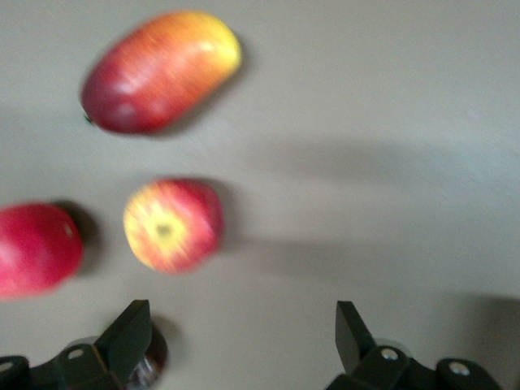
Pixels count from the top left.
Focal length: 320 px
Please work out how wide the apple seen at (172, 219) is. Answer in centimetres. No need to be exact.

7

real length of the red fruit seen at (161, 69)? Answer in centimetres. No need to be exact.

12

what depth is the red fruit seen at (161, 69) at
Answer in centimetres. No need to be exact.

21

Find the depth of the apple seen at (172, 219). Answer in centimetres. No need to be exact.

21

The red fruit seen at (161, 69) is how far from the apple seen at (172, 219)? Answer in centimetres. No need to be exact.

10

